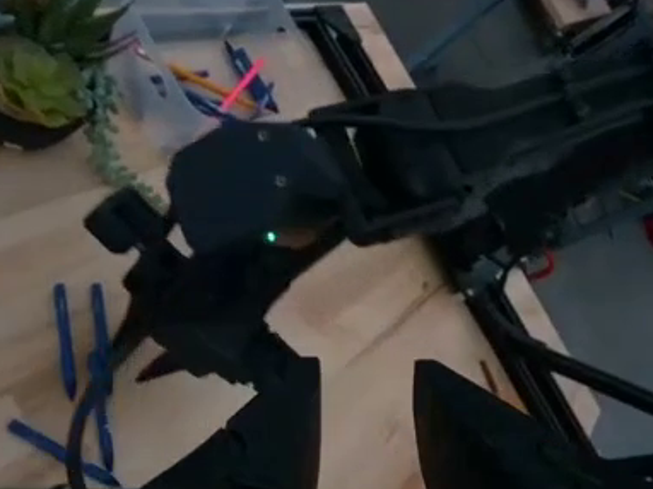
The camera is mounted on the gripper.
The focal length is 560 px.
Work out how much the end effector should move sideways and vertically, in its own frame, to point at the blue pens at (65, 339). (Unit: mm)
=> left 200mm and down 118mm
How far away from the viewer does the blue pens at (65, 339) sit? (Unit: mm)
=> 407mm
